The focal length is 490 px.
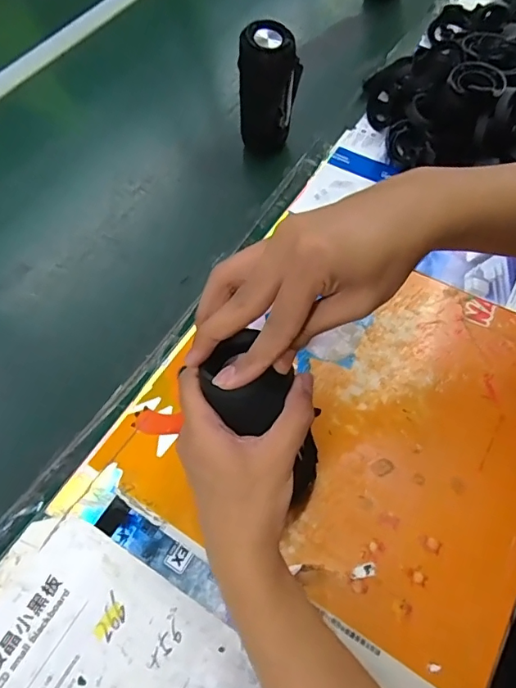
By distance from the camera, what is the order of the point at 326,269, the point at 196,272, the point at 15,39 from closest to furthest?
the point at 326,269, the point at 196,272, the point at 15,39

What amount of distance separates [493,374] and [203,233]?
1.200 ft

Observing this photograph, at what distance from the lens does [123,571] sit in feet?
1.349

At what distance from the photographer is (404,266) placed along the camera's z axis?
30.9 centimetres

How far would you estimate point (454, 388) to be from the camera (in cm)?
48.3

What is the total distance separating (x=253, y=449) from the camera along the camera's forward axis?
33.2 cm

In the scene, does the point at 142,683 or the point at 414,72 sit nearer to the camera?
the point at 142,683

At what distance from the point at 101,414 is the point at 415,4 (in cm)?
128.9

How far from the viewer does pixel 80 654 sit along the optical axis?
0.383 m

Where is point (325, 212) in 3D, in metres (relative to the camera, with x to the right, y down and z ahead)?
(0.042, -0.081, 0.300)

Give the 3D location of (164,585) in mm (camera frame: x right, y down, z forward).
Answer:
(-78, 200, 405)

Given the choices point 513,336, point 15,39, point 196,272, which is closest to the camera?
point 513,336

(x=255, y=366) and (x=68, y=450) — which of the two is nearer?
(x=255, y=366)

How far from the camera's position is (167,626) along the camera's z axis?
388 millimetres

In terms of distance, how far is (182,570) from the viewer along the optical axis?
41.0cm

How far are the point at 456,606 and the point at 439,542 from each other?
0.157 feet

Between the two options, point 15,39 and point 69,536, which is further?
point 15,39

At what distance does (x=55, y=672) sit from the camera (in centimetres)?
37.8

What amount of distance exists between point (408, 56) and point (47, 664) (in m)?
0.869

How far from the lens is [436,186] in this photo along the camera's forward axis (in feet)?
1.000

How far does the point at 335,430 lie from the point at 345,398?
0.035 meters

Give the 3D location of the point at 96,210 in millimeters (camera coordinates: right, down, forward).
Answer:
(-215, -177, 649)

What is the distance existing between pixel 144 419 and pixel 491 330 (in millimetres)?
369
